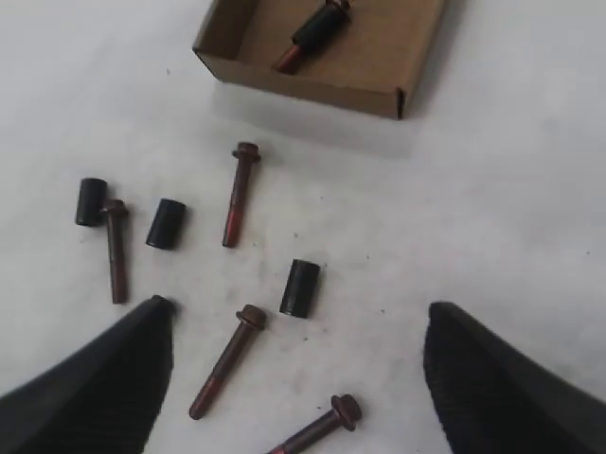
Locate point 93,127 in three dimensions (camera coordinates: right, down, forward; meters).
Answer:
(-0.170, -0.064, 0.378)

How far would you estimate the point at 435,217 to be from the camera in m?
0.292

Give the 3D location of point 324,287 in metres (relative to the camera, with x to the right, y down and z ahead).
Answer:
(0.013, 0.051, 0.295)

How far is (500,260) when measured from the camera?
0.902ft

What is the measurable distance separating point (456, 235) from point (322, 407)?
0.427 feet

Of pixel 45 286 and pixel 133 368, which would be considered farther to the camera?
pixel 45 286

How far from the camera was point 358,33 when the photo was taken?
344 millimetres

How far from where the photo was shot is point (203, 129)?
353 millimetres

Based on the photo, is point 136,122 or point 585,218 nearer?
point 585,218

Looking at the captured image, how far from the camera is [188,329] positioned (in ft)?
1.010

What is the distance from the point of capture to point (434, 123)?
311 millimetres

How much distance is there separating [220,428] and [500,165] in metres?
0.237

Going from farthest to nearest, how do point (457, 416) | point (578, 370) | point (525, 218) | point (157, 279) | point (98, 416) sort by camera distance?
point (157, 279) > point (525, 218) > point (578, 370) > point (457, 416) > point (98, 416)

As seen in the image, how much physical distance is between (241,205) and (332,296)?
8.8 centimetres

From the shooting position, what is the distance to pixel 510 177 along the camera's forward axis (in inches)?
11.34

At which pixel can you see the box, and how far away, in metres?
(379,94), 0.290 metres

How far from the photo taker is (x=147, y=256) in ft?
1.086

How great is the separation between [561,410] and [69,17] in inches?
18.83
